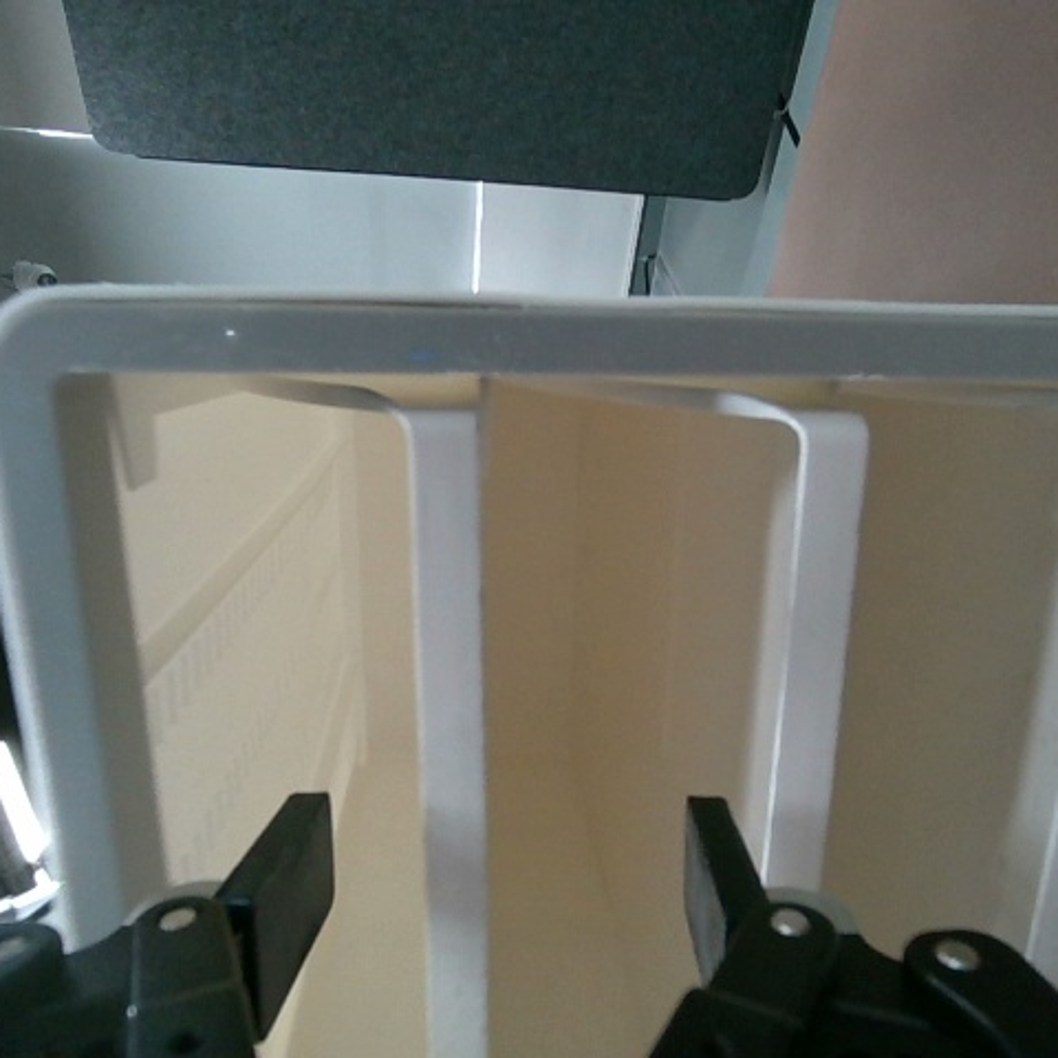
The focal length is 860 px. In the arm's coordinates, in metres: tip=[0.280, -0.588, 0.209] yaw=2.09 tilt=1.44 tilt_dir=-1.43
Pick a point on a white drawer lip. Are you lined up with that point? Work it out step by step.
White drawer lip: pixel (448, 660)
Where the gripper would land, going straight down: (504, 861)
Gap right in the picture ≈ 0.024 m (measured in the arm's xy plane; from this camera angle, the point appears left of the landing spot)
Gap up in the picture ≈ 0.036 m
Picture right, in the arm's axes = (cos(yaw), sin(yaw)) = (cos(2.09), sin(2.09)) = (-0.496, 0.868)
Picture up, in the arm's axes = (-sin(yaw), cos(yaw)) = (-0.868, -0.496)
Move = gap right × picture right + gap up × picture up = 0.024 × (-0.496, 0.868) + 0.036 × (-0.868, -0.496) = (-0.043, 0.003) m
Target = tip + move = (0.280, -0.588) + (-0.043, 0.003) = (0.237, -0.585) m
Length of the move = √((-0.043)² + 0.003²) = 0.043 m
Lined up (within 0.02 m)? 0.043 ≥ 0.02, so no
